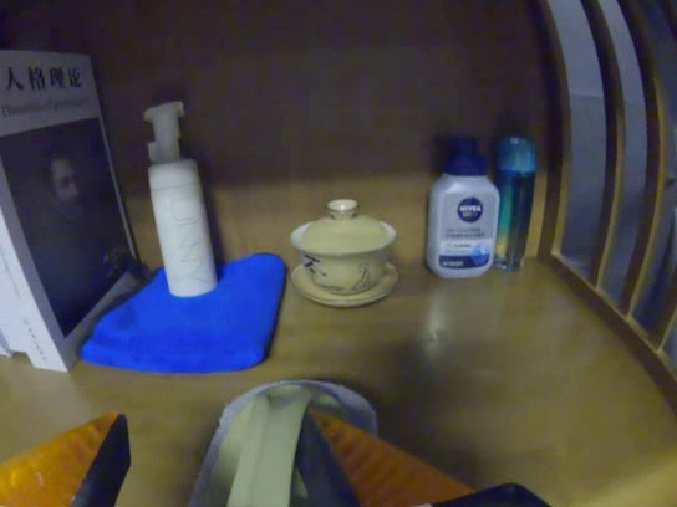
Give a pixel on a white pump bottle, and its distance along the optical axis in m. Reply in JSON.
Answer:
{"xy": [182, 206], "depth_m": 0.299}

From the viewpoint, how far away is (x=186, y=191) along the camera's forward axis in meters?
0.298

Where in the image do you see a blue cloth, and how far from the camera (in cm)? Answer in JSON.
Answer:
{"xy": [192, 324], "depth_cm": 26.2}

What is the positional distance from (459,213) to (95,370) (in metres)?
0.323

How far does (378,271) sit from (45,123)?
0.283 metres

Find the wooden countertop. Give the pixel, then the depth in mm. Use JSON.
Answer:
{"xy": [497, 368], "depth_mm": 243}

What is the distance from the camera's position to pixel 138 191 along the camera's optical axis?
336 millimetres

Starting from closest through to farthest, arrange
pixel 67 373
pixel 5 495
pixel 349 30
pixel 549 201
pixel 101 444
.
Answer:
pixel 5 495 → pixel 101 444 → pixel 67 373 → pixel 349 30 → pixel 549 201

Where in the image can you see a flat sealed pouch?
(260, 491)

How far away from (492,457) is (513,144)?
0.281 m

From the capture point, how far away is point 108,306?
29.3 cm

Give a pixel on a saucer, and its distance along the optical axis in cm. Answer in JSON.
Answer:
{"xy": [346, 301], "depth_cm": 31.1}

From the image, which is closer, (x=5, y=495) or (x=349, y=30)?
(x=5, y=495)

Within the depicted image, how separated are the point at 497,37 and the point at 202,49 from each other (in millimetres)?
272

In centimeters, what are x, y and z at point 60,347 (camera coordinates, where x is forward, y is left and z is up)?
(22.5, 19.1, -7.8)

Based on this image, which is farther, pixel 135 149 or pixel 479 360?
pixel 135 149

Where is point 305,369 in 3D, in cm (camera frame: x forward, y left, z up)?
(25.0, 1.8, -8.6)

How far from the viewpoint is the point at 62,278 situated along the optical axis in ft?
0.777

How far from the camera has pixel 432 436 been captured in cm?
19.1

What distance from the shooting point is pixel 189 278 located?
1.028 ft

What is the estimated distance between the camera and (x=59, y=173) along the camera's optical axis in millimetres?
235

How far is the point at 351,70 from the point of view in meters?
0.309

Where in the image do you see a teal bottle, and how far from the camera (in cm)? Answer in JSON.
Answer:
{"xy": [514, 200], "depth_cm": 34.7}
